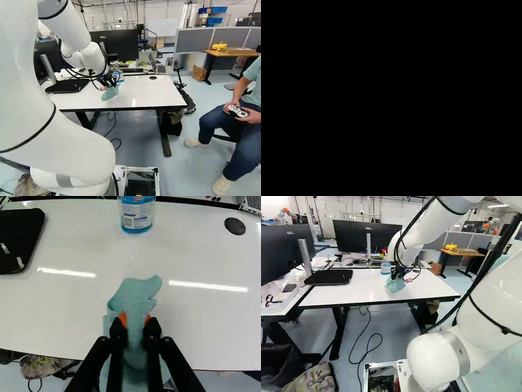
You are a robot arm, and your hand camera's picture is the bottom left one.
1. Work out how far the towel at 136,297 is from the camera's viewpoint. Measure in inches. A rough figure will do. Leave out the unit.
5
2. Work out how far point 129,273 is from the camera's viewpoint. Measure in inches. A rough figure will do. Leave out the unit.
13
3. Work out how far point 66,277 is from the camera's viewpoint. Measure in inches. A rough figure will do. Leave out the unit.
12
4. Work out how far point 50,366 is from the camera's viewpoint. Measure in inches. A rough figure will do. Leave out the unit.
32
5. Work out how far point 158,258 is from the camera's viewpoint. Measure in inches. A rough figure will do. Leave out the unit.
13
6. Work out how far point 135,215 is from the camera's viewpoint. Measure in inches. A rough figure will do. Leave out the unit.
12
